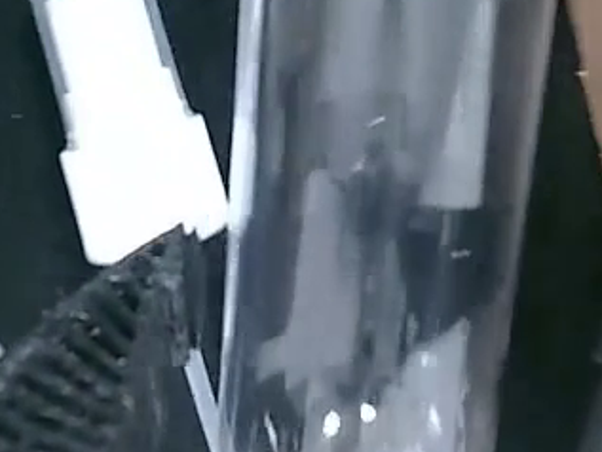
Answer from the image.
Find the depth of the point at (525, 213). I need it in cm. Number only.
14.5
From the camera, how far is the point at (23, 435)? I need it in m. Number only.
0.093
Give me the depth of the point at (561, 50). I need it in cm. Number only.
14.2
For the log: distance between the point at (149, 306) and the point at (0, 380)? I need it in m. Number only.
0.021
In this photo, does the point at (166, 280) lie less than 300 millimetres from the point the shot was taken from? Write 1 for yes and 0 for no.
1
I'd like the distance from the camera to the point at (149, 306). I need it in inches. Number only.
4.4
